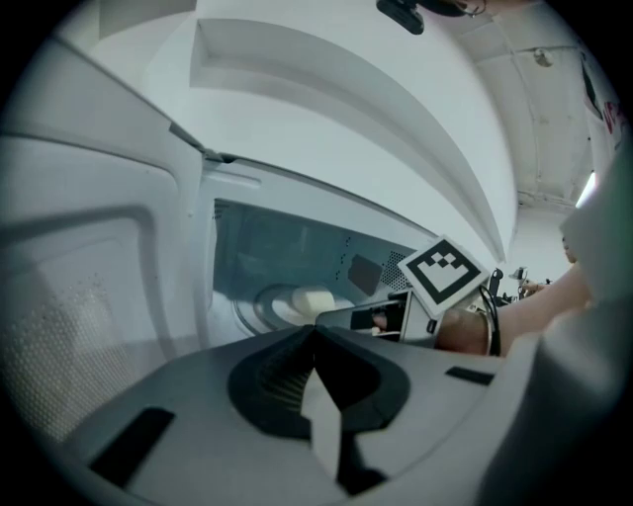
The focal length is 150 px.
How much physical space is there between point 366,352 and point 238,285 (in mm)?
292

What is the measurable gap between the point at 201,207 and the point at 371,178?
0.566m

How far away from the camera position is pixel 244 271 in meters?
0.347

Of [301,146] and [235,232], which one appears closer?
[235,232]

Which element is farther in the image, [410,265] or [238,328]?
[238,328]

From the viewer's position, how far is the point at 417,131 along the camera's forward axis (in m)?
0.468

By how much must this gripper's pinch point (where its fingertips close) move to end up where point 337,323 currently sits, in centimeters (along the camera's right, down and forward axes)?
(1.8, 3.1, 5.7)

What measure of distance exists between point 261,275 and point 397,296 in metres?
0.316

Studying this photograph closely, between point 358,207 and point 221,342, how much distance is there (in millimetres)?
233

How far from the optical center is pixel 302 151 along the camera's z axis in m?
0.408

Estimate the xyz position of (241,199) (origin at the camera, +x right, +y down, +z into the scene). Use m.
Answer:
(-0.057, -0.042, 0.104)

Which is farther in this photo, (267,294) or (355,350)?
(267,294)

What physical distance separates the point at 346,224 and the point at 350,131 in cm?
50.5

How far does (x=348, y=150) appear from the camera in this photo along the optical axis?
452mm

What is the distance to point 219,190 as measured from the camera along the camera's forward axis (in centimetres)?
9.6

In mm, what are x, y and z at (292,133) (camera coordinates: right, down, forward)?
(-73, -367, 382)

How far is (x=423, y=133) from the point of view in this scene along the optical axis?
1.516 feet

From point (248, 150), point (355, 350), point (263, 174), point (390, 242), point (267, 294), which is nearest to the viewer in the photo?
point (355, 350)

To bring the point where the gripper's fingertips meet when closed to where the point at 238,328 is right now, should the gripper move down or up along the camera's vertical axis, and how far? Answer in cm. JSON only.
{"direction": "down", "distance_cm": 5.8}

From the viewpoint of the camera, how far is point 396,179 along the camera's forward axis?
0.547m

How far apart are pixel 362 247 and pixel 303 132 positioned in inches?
15.57

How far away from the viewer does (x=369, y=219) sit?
0.482 feet

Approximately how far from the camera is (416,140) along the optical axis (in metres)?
0.527

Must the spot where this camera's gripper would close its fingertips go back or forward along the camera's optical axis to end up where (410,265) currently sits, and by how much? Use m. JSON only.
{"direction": "forward", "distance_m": 0.024}

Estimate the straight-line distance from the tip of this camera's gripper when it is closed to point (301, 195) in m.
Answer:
0.104

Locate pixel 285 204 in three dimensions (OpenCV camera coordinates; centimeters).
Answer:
(-2.5, -4.0, 11.6)

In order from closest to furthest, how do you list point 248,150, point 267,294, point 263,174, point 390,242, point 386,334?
1. point 263,174
2. point 386,334
3. point 390,242
4. point 267,294
5. point 248,150
